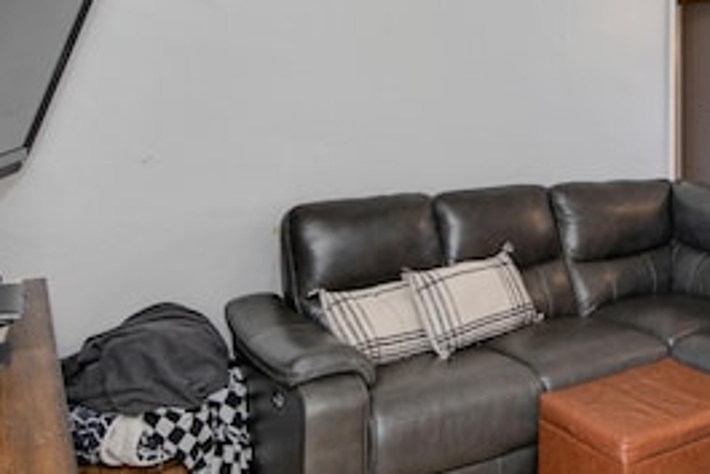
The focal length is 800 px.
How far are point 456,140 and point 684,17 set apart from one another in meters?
2.58

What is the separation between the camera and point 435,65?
3568 millimetres

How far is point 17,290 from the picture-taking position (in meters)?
2.37

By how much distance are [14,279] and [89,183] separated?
38 cm

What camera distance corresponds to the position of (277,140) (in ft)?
11.0

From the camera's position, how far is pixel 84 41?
3.03 metres

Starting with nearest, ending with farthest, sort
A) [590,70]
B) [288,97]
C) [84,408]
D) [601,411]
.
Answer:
[601,411] → [84,408] → [288,97] → [590,70]

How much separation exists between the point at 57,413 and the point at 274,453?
3.57ft

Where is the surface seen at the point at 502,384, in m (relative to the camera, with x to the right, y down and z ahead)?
(0.48, 0.47, 2.63)

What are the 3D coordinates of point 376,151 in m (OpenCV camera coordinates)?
(0.10, -0.37, 3.51)

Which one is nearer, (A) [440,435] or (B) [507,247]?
(A) [440,435]

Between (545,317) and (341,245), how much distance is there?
0.88 m

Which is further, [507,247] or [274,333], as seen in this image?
[507,247]

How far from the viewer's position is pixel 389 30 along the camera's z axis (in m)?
3.45

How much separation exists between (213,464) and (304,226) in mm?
817

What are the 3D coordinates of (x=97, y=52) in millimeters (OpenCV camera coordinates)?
(-873, -667, 3054)

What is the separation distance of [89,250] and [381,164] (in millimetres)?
1135

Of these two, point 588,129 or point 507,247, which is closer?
point 507,247

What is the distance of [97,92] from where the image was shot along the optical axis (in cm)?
307

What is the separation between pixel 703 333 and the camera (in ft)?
9.41

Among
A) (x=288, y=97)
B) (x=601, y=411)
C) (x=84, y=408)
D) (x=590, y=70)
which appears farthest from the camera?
(x=590, y=70)

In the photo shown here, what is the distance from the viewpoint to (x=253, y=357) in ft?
8.90

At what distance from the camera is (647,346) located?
285 centimetres
